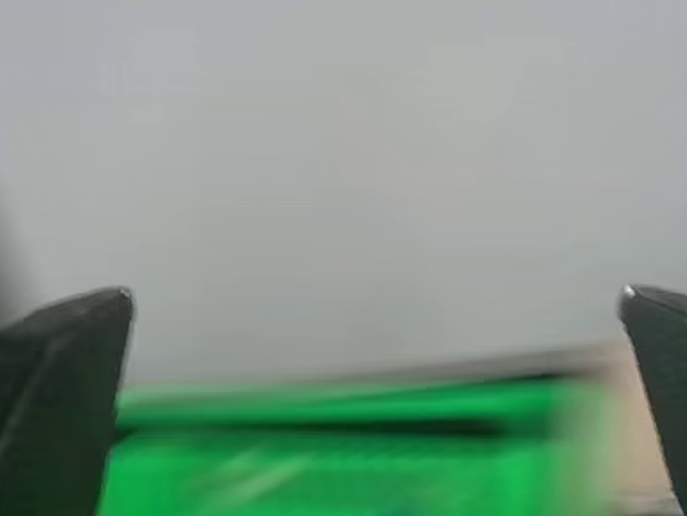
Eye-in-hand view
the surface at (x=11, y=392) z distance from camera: 2.6 inches
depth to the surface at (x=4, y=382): 2.6 inches
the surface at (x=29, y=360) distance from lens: 2.7 inches
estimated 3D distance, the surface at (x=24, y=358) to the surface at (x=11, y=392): 0.2 inches
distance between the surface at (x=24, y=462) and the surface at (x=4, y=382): 0.3 inches
